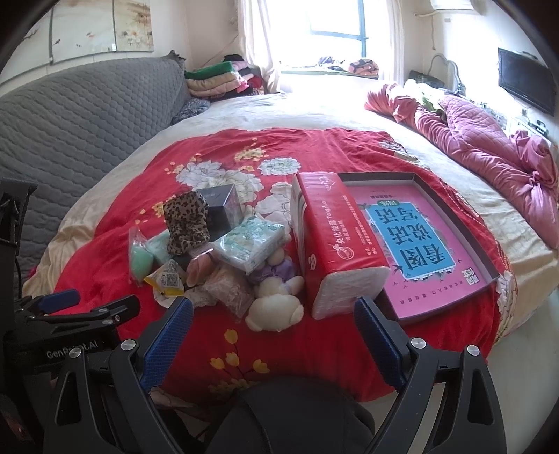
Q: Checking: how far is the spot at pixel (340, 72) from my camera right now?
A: 217.6 centimeters
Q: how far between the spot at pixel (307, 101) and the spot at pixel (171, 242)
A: 135.5 centimeters
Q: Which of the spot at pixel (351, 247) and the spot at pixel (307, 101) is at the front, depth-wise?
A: the spot at pixel (351, 247)
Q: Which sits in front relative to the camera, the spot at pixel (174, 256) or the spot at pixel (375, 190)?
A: the spot at pixel (174, 256)
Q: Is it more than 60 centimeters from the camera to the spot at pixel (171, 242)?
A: no
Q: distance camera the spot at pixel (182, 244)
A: 25.8 centimeters
